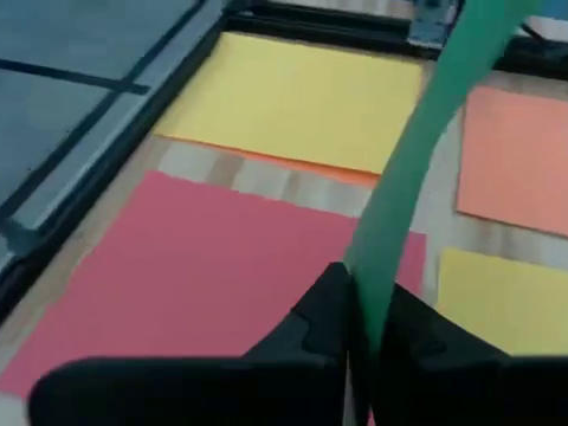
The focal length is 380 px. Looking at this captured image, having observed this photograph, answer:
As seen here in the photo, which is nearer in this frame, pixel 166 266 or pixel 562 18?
pixel 166 266

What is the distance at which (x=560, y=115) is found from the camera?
45.7cm

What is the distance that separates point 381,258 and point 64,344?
0.332 metres

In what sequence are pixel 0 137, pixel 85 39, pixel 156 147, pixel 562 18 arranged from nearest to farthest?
pixel 156 147 → pixel 562 18 → pixel 0 137 → pixel 85 39

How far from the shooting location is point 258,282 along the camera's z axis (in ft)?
1.154

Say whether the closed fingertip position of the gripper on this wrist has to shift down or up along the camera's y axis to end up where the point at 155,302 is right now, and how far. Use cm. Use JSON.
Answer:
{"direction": "down", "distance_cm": 5.9}

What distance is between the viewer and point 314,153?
0.445 meters

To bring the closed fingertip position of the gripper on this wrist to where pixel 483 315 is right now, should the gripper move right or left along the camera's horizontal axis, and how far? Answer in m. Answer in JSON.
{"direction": "right", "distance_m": 0.152}

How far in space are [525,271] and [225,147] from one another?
34.6 cm

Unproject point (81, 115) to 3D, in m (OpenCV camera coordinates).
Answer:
(-0.908, -0.439, 1.803)

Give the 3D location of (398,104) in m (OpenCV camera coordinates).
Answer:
(0.150, -0.142, 0.490)

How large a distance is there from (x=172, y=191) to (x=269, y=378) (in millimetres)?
410

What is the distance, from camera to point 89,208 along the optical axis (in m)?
0.416

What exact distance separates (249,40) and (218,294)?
0.425 meters

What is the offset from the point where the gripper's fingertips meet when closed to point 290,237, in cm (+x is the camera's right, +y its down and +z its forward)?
(-1.3, 0.4, 27.0)

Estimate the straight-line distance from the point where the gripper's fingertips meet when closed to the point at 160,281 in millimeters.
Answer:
287

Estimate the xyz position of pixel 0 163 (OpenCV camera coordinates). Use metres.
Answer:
(-1.130, -0.197, 1.630)

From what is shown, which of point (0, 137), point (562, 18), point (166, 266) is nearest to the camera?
point (166, 266)

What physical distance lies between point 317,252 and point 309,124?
0.185 m

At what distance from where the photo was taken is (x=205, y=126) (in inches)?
19.12

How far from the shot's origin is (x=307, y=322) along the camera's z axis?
6.8 cm

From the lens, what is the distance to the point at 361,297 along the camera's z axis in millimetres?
86

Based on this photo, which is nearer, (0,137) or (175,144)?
(175,144)

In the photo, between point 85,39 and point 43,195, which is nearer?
point 43,195

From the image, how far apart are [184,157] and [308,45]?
0.278 metres

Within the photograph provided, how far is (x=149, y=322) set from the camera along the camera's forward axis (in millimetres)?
336

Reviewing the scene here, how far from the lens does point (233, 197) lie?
1.360 feet
